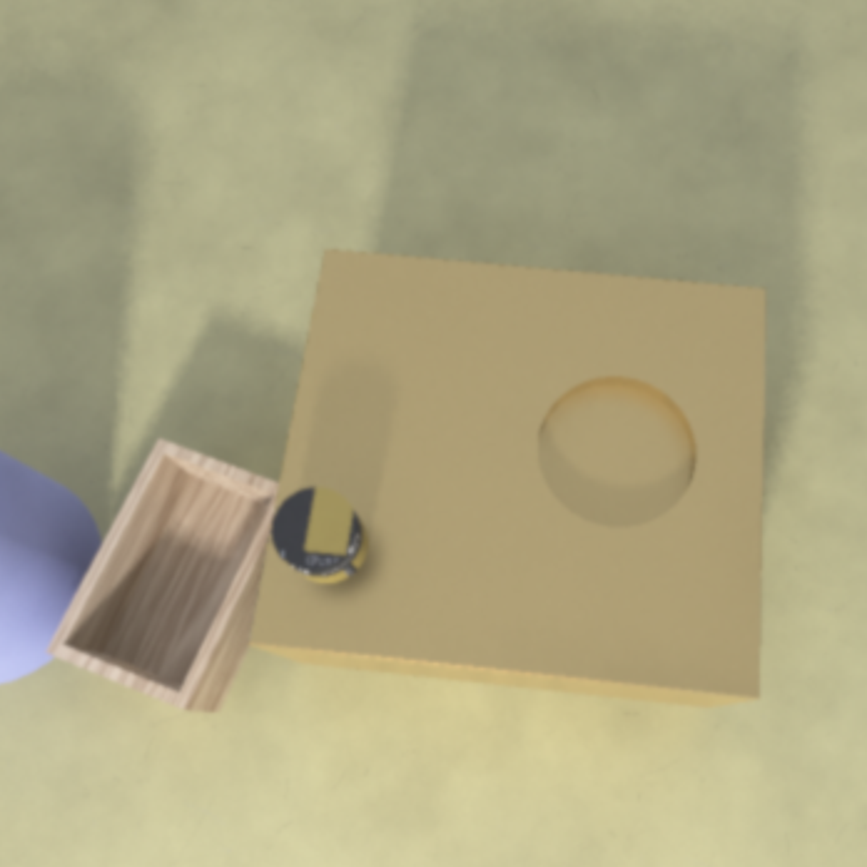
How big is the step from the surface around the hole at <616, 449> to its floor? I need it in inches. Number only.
0.3
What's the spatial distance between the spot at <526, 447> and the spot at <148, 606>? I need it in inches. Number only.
7.0
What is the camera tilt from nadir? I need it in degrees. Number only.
20
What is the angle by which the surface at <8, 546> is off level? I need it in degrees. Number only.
90
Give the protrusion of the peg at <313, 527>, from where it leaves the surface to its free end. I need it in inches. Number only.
0.9
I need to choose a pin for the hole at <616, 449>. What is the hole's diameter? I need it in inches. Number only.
2.2
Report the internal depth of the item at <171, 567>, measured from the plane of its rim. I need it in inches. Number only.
1.3
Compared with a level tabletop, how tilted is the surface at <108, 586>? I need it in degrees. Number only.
89
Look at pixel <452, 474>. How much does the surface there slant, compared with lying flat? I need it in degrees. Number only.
0
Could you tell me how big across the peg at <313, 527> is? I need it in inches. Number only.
1.0
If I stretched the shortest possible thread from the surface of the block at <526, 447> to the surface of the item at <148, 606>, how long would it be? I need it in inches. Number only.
0.3
